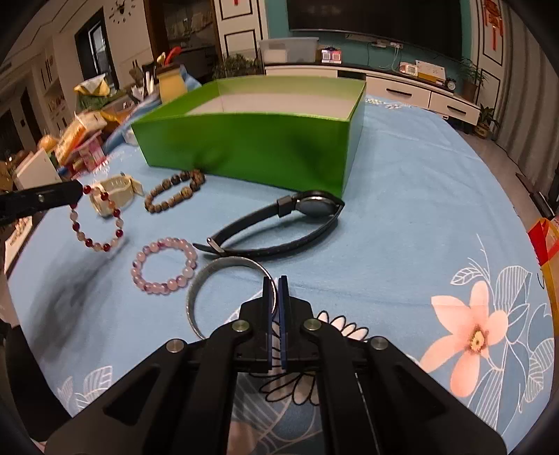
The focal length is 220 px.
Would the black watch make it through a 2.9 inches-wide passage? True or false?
True.
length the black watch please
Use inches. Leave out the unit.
3.6
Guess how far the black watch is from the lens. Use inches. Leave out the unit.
6.0
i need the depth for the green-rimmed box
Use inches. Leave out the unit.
6.0
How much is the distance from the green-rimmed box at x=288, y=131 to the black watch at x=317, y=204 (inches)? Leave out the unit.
2.4
